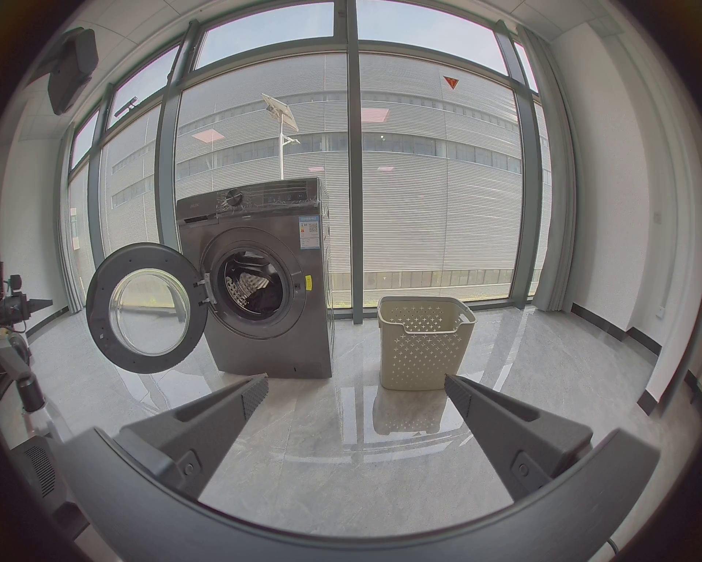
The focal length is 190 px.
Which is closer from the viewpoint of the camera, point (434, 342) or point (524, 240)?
point (434, 342)

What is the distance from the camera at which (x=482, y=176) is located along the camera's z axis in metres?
1.110

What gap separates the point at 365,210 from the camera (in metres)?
1.162

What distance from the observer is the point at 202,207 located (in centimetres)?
54.6

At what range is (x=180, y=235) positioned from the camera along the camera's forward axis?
1.885 ft

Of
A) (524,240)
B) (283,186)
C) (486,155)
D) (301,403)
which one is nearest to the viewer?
(283,186)

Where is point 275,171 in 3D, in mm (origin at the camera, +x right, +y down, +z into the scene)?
(-496, -719, 1089)

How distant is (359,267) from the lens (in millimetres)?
1162

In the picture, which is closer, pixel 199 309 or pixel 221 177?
pixel 199 309

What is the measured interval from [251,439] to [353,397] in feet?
1.392

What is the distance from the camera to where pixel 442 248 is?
1.262 m

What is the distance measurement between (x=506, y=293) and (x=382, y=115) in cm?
173.3

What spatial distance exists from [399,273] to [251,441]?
1.233 metres

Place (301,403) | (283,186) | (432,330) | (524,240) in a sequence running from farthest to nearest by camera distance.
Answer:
(524,240) → (432,330) → (301,403) → (283,186)

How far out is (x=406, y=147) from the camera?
1041 mm

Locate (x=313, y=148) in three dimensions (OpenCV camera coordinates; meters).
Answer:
(-0.245, -0.854, 1.058)

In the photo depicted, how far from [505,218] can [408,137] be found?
97.4 cm

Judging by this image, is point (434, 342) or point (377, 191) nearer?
point (434, 342)

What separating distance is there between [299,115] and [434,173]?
973 millimetres

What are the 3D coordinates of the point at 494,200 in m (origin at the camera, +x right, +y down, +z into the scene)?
(1.085, -0.612, 1.164)

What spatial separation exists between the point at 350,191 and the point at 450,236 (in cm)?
75.9

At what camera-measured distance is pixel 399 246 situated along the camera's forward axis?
1245 millimetres

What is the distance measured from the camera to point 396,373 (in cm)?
69.9
